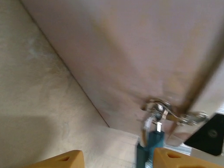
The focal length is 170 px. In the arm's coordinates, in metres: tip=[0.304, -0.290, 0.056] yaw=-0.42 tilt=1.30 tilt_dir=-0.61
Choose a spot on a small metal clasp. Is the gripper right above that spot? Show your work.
Small metal clasp: pixel (164, 109)
Where the gripper would land: (52, 141)
Error right in the picture ≈ 0.027 m
Error up in the picture ≈ 0.018 m
Picture right, in the arm's axes = (cos(yaw), sin(yaw)) = (cos(-0.42), sin(-0.42)) = (0.913, -0.408)
Picture up, in the arm's axes = (-sin(yaw), cos(yaw)) = (0.408, 0.913)
Move = error right × picture right + error up × picture up = 0.027 × (0.913, -0.408) + 0.018 × (0.408, 0.913) = (0.032, 0.005) m
New position = tip + move = (0.304, -0.290) + (0.032, 0.005) = (0.336, -0.285) m
Length of the move = √(0.032² + 0.005²) = 0.032 m
Lined up (within 0.02 m)? 0.032 ≥ 0.02, so no
